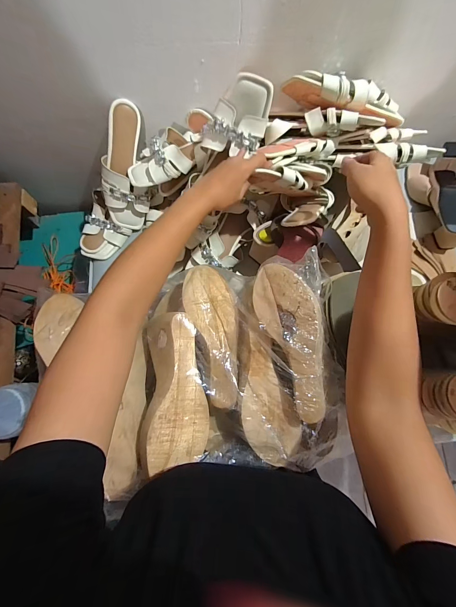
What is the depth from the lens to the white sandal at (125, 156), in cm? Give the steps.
Edge pixels: (119, 98), (128, 230)
Real span parallel to the image plane ~ 27.2 cm
Apparent span = sqrt((128 - 119)**2 + (230 - 98)**2) = 132 px
Focal length ~ 270 px
Distance from the camera = focal length * real span / apparent span = 270 * 27.2 / 132 = 55.6 cm
